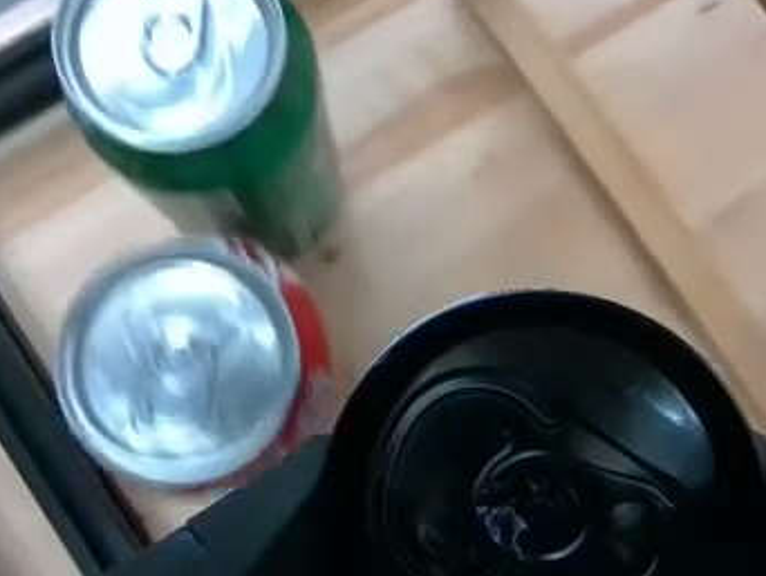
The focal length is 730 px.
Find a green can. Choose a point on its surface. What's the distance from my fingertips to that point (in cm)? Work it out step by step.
Where the fingertips would meet: pixel (533, 469), depth ≈ 11.0 cm
Green can: pixel (184, 52), depth ≈ 16.8 cm
Forward = object depth - fingertip depth = 16.8 - 11.0 = 5.8 cm
Right of the fingertips ≈ -7.6 cm
Down from the fingertips ≈ -8.6 cm
Distance = √(forward² + right² + down²) = √(5.8² + (-7.6)² + (-8.6)²) = 12.9 cm
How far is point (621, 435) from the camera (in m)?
0.088
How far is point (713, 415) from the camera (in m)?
0.088
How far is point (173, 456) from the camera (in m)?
0.158
